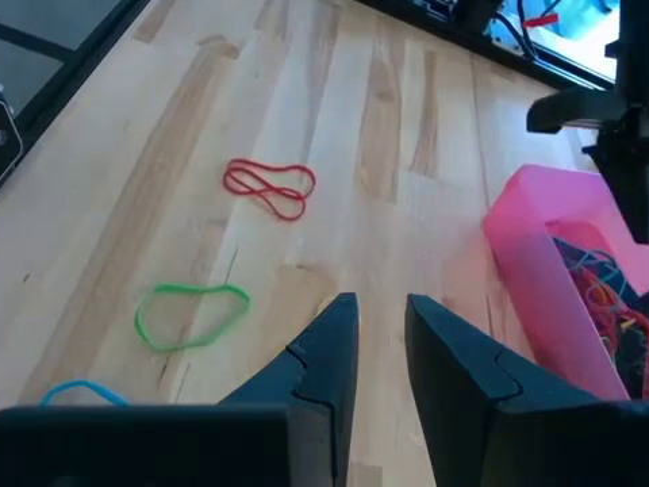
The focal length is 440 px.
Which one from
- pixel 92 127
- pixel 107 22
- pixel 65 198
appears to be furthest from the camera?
pixel 107 22

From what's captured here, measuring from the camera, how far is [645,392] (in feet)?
1.07

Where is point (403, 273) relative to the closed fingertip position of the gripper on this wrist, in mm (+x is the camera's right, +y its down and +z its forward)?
(47, 6, 246)

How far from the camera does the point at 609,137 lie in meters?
0.29

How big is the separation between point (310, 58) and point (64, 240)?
308 mm

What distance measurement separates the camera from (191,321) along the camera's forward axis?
0.28 metres

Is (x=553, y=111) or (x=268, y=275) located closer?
(x=553, y=111)

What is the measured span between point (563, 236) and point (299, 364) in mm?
454

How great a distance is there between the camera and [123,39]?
397 millimetres

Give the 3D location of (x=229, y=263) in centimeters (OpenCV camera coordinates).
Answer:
(-6.6, 1.4, 31.1)

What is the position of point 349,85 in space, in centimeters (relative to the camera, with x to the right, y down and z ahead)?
(2.7, -16.8, 46.8)

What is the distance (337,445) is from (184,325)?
0.23 metres

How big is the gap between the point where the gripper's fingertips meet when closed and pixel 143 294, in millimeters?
216

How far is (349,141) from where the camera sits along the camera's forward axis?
421 mm

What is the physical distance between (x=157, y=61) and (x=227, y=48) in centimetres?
7.4

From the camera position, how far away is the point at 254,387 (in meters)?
0.06

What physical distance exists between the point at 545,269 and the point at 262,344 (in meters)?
0.22

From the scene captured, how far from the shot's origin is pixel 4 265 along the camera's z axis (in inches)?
10.42

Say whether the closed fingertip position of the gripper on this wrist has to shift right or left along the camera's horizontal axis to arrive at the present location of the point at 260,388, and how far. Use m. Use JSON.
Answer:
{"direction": "left", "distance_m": 0.026}

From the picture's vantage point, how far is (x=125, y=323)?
0.27 metres

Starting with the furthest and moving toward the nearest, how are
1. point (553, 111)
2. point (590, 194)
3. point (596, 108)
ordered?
point (590, 194) > point (553, 111) > point (596, 108)

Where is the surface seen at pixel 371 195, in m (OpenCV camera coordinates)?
(0.042, -0.043, 0.391)

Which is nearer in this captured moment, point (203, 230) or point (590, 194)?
point (203, 230)

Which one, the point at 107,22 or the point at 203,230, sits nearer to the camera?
the point at 203,230

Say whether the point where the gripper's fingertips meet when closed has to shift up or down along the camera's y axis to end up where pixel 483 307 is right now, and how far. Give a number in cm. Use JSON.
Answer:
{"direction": "down", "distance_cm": 3.6}

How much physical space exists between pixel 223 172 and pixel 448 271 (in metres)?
0.20

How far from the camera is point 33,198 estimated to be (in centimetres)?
29.2
